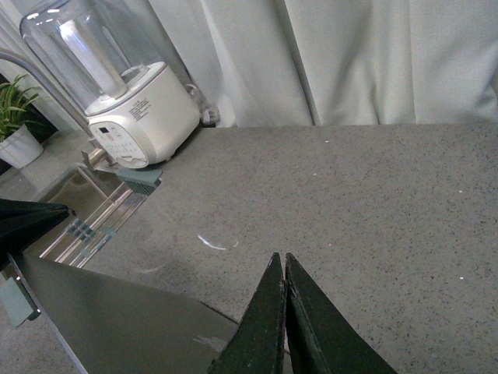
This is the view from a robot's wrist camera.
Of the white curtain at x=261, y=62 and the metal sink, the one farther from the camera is the metal sink.
